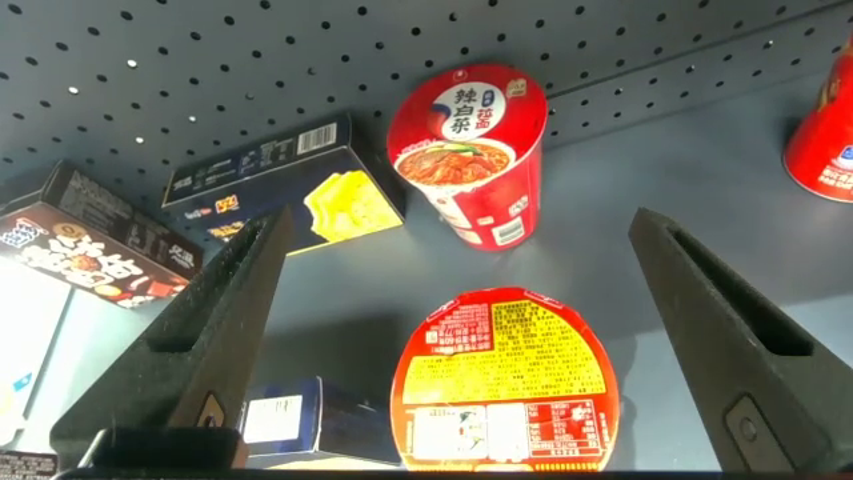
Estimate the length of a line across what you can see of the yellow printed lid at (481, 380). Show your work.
Real size ~ 9.4 cm
Edge pixels: (393, 380), (616, 380)
Size in the image = 616 - 393 = 223 px
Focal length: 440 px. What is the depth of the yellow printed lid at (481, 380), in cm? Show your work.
Depth = focal length * real size / size in the image = 440 * 9.4 / 223 = 18.5 cm
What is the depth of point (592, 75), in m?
0.310
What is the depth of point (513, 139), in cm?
24.9
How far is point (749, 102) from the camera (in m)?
0.326
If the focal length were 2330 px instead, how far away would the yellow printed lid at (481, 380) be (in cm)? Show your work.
Depth = focal length * real size / size in the image = 2330 * 9.4 / 223 = 98.2 cm
